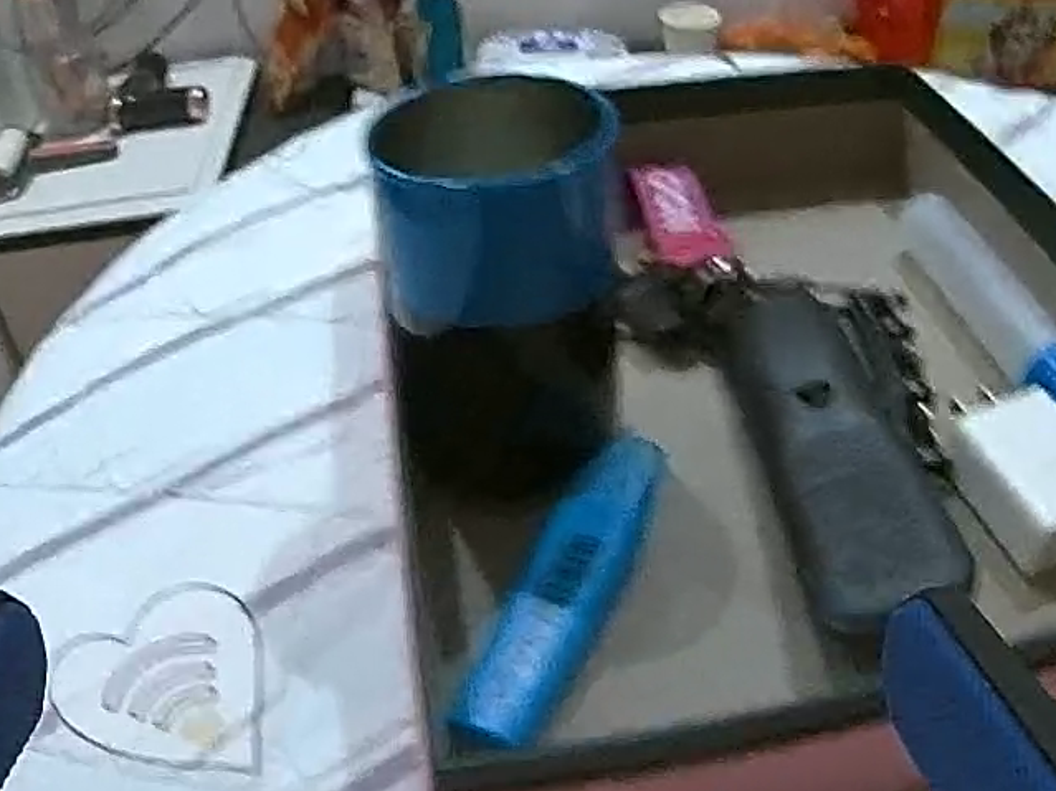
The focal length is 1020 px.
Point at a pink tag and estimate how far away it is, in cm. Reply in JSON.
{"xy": [675, 210], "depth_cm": 38.3}
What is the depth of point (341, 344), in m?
0.37
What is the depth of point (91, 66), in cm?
117.2
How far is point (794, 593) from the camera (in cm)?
26.3
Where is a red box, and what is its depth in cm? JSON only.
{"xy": [994, 12], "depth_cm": 107.2}
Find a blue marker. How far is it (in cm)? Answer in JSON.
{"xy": [559, 598], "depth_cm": 25.4}
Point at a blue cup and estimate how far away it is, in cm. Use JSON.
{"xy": [493, 227], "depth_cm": 25.0}
